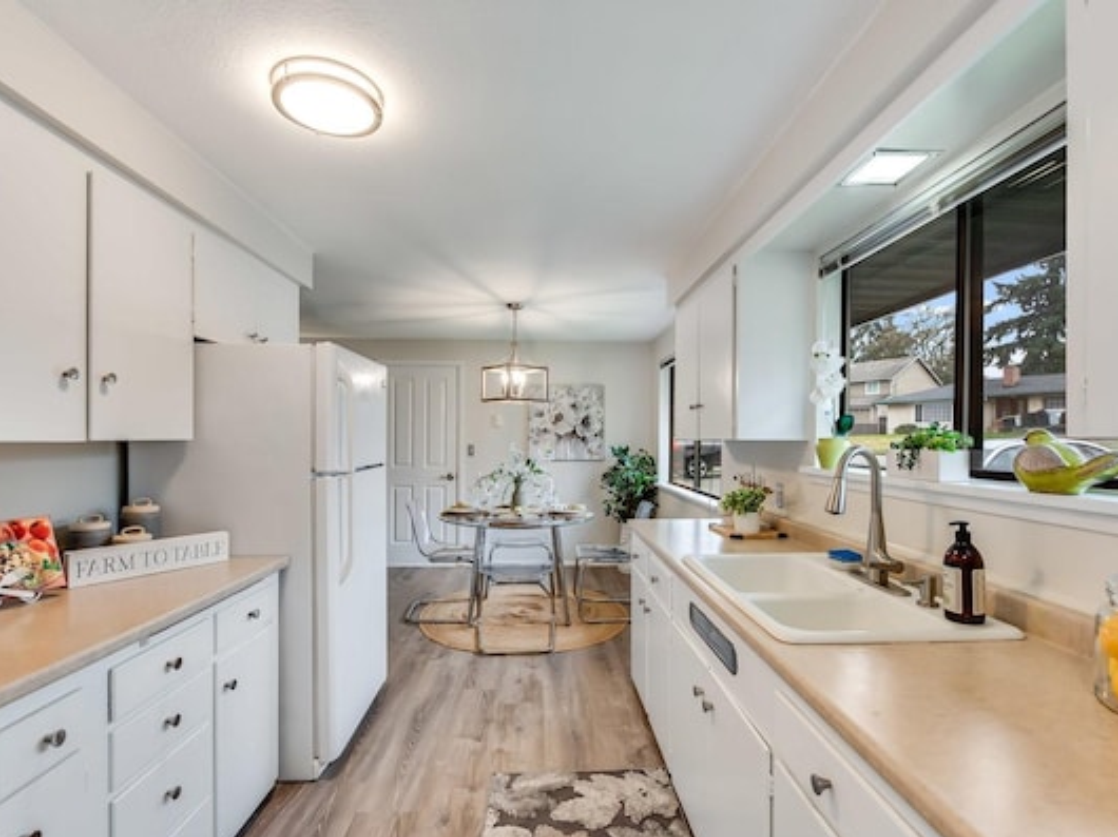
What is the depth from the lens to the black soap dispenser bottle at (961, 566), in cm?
123.0
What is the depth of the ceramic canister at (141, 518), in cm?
202.1
